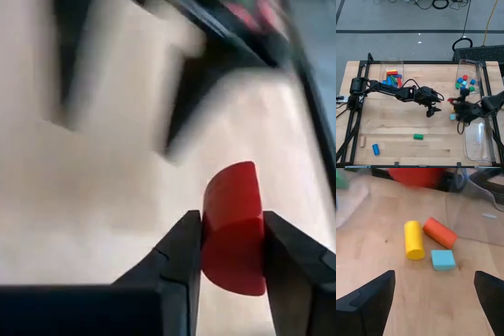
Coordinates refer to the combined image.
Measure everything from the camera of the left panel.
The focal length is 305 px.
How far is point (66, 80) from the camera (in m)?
0.125
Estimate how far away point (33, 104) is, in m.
0.250
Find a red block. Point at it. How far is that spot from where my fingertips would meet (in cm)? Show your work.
Where the fingertips would meet: pixel (232, 221), depth: about 10.9 cm
Red block: pixel (233, 229), depth: about 8.8 cm
Ahead = object depth - fingertip depth = 8.8 - 10.9 = -2.1 cm
Right of the fingertips: about -0.2 cm
Down from the fingertips: about -0.1 cm
Total distance = sqrt(ahead^2 + right^2 + down^2) = sqrt((-2.1)^2 + (-0.2)^2 + (-0.1)^2) = 2.1 cm
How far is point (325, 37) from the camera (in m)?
3.062
